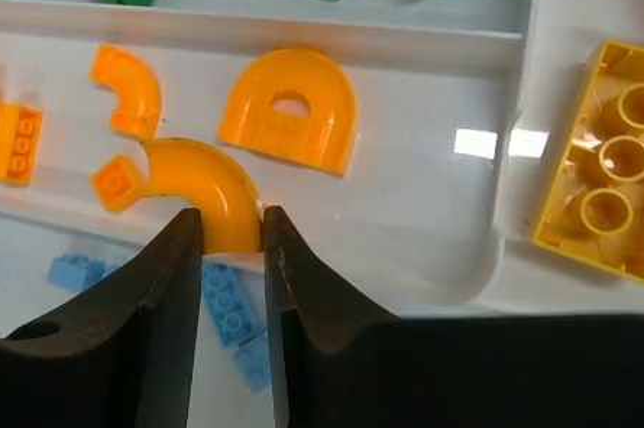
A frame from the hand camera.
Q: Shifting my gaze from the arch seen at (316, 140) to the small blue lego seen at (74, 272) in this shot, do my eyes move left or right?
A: Left
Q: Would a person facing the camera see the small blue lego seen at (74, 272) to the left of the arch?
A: No
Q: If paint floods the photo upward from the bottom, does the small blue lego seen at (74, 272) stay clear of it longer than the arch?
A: No
